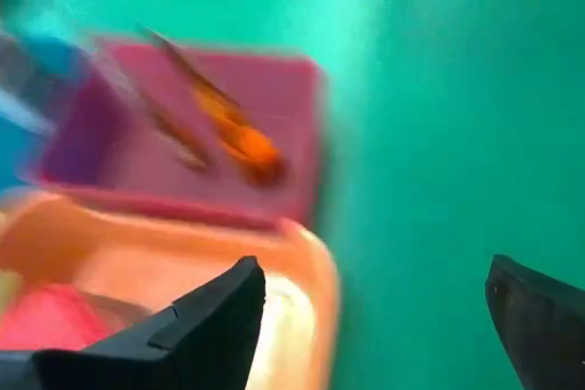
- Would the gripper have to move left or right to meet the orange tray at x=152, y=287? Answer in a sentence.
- With respect to the fingers, the orange tray at x=152, y=287 is located on the left.
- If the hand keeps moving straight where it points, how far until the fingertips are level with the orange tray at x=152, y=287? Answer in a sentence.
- In the pointing direction, the distance still to close between the jaws and the orange tray at x=152, y=287 is 14.4 cm.
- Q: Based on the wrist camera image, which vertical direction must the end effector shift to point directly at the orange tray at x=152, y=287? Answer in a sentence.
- Aiming the end effector at the orange tray at x=152, y=287 requires, in the camera image, a move down.
